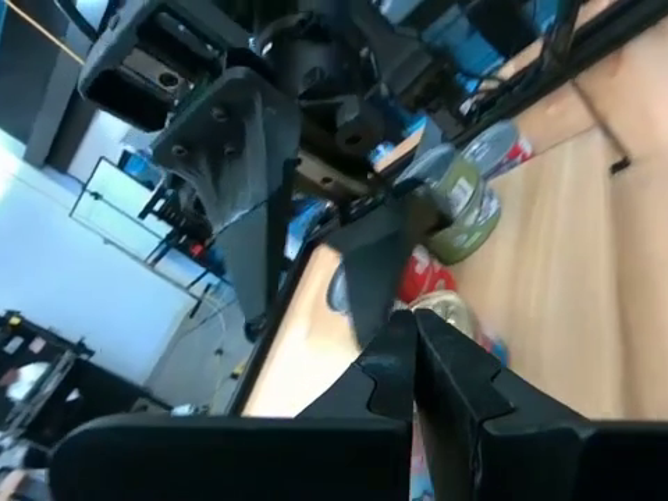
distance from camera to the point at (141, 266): 4.332 metres
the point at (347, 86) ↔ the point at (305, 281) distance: 0.599 metres
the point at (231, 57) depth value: 0.156 metres
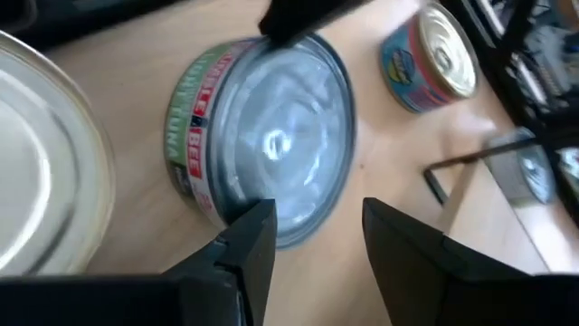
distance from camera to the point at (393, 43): 0.239 metres
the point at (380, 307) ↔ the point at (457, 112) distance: 0.231 metres
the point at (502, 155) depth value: 0.301 metres
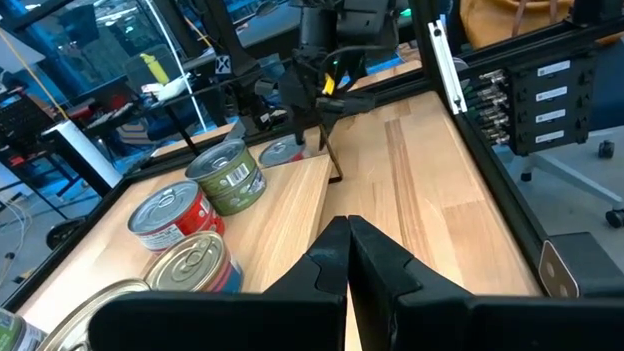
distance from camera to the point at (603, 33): 0.491 metres
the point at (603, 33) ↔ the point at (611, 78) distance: 0.480 metres
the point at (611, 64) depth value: 0.870 metres
